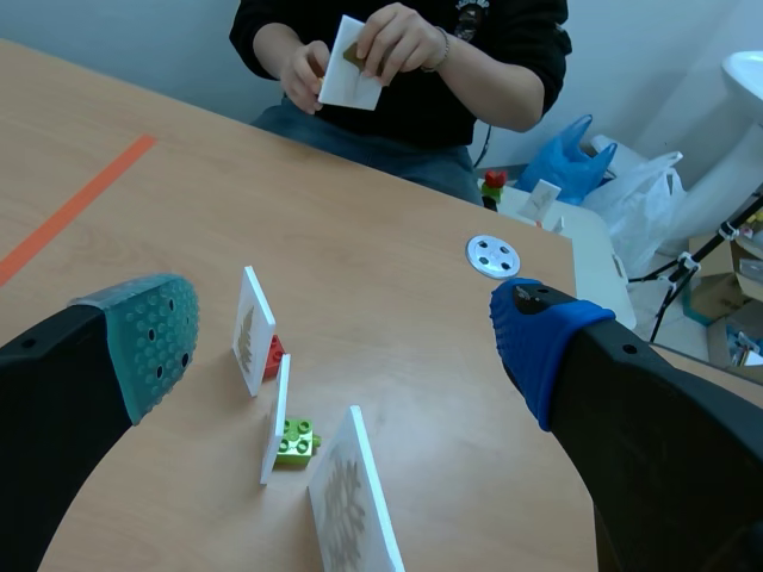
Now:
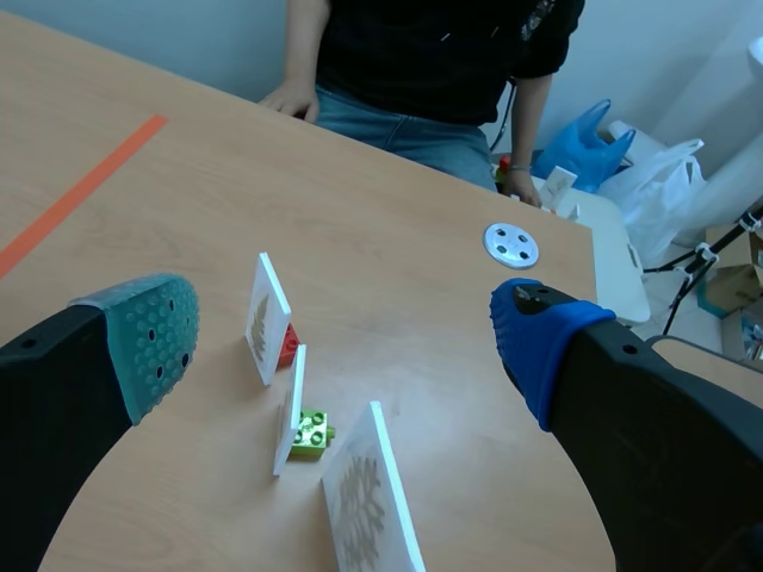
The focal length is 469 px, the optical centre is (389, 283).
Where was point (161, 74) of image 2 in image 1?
[150, 95]
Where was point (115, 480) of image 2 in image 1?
[103, 492]
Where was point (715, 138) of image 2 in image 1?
[694, 151]
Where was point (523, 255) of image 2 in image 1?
[505, 266]
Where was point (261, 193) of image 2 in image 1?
[248, 210]
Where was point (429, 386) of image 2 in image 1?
[413, 395]
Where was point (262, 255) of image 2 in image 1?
[248, 269]
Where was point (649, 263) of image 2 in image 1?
[634, 273]
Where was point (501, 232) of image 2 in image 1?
[483, 244]
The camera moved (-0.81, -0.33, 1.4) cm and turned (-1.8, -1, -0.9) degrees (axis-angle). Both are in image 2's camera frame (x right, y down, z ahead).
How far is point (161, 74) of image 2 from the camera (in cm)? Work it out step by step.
Same point in image 1: (150, 95)
Lens distortion: small
With the camera's turn undone = (150, 95) rotated by (1.8, 1, 0.9) degrees = (160, 76)
Disparity in y = 76 − 74 = 2 px, too small to triangulate
Estimated depth ≈ 64.8 cm
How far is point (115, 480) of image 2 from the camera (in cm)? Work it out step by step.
Same point in image 1: (103, 492)
Lens distortion: small
With the camera's turn undone = (103, 492) rotated by (1.8, 1, 0.9) degrees = (115, 468)
Disparity in y = 468 − 480 = -12 px
Pixels from centre = 468 − 283 = 185 px
Depth = (focal length × move down − pixels from centre × move ahead) ÷ disparity = (469 × (-0.33) − 185 × 1.4) ÷ (-12) = (-154.77 − 259) ÷ (-12) = -413.77 ÷ (-12) = 34.5 cm
